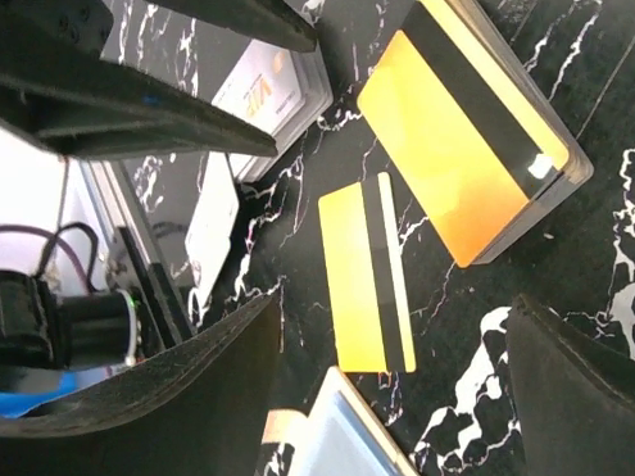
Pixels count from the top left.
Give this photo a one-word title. Cards
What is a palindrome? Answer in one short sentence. A palindrome is a word or phrase that reads the same forwards and backwards.
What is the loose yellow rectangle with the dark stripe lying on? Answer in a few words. A black marble-patterned surface
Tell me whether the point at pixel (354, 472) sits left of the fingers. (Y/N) Y
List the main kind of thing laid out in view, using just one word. Cards
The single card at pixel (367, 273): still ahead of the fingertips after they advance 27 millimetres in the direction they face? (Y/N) Y
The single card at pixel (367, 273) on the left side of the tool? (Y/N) Y
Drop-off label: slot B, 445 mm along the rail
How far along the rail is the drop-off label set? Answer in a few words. 445 mm
